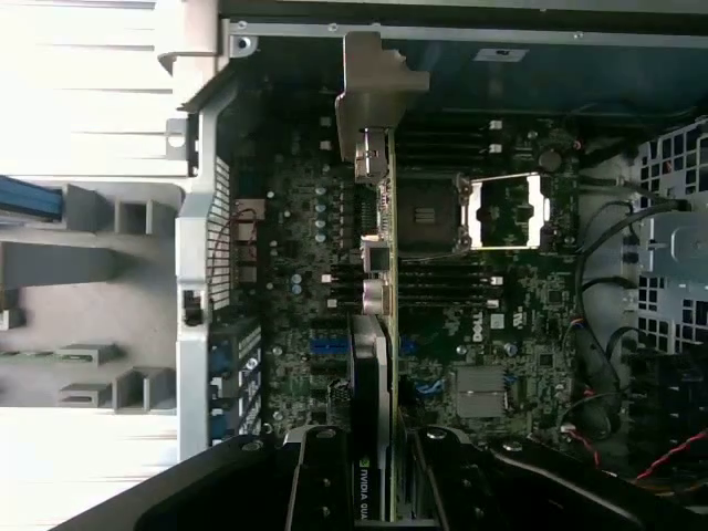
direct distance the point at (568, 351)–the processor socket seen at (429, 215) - 17.9 cm
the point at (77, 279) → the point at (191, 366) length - 17.4 cm
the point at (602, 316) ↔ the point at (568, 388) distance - 7.6 cm
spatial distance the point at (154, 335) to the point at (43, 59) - 27.4 cm
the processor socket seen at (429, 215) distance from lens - 38.8 cm
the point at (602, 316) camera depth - 40.9 cm
